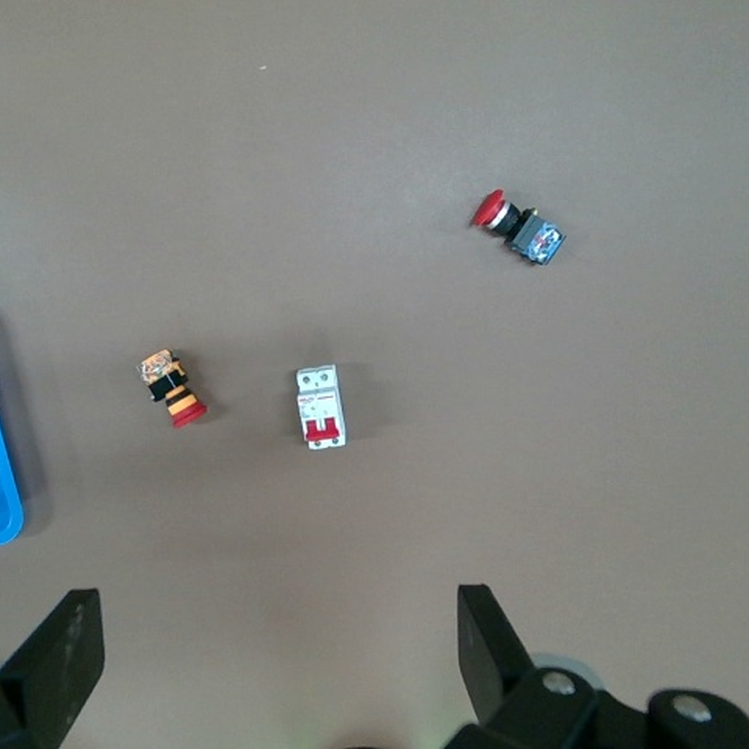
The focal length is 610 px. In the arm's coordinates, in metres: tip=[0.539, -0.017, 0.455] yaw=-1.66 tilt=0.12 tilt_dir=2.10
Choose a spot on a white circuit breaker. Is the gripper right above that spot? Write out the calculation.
White circuit breaker: pixel (319, 398)
Where the gripper would land: (347, 353)
Error right in the image ≈ -0.024 m
Error up in the image ≈ -0.033 m
Image right, in the arm's axes = (cos(yaw), sin(yaw)) = (cos(-1.66), sin(-1.66)) = (-0.089, -0.996)
Image up, in the arm's axes = (-sin(yaw), cos(yaw)) = (0.996, -0.089)
Move = error right · image right + error up · image up = -0.024 · (-0.089, -0.996) + (-0.033) · (0.996, -0.089) = (-0.031, 0.027) m
Target = tip + move = (0.539, -0.017) + (-0.031, 0.027) = (0.508, 0.010) m
Length of the move = √((-0.031)² + 0.027²) = 0.041 m
Lined up (within 0.02 m)? 0.041 ≥ 0.02, so no
